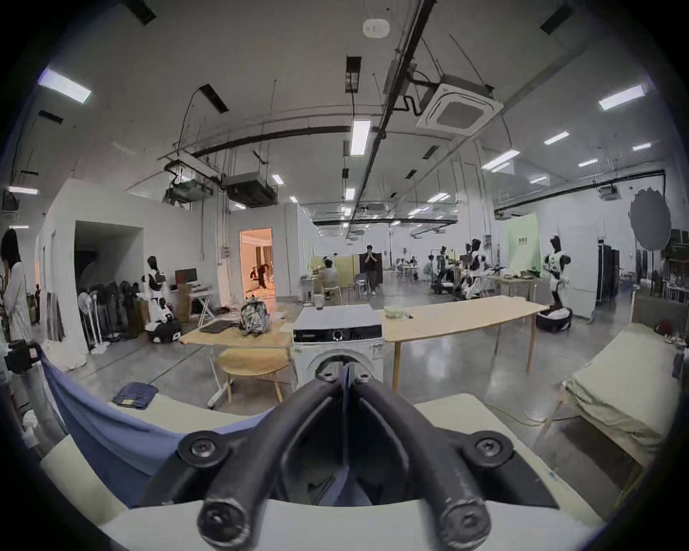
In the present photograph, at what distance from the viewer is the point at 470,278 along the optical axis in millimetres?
3704

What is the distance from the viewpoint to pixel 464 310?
5.587ft

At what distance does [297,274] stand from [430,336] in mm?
5250

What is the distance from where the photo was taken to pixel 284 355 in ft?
5.54

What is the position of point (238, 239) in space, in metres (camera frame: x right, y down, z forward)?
(-3.411, -1.153, 5.919)

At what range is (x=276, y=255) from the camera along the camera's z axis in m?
6.04

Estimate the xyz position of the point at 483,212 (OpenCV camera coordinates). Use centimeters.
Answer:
(439.5, -198.2, 527.2)

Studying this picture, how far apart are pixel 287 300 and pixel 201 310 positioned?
2544 mm

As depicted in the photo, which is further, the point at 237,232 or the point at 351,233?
the point at 351,233

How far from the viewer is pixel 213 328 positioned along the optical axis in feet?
4.94

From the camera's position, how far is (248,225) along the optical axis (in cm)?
593.9

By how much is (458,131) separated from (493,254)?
170.03 inches

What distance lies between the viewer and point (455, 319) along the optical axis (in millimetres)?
1495

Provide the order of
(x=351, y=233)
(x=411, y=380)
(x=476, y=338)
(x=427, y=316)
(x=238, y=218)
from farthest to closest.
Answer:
1. (x=351, y=233)
2. (x=238, y=218)
3. (x=476, y=338)
4. (x=411, y=380)
5. (x=427, y=316)

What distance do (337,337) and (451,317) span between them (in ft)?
3.30

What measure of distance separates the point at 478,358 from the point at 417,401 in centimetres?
114.1

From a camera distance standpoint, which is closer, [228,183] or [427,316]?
[427,316]

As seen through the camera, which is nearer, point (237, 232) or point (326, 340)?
point (326, 340)

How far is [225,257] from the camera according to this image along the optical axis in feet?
18.55

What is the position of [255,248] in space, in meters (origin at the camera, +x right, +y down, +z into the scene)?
(-3.003, -0.933, 6.421)

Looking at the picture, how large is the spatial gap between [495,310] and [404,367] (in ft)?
4.06

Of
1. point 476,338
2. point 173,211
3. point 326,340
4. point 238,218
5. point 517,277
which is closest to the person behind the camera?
point 326,340

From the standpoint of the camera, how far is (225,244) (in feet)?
18.46
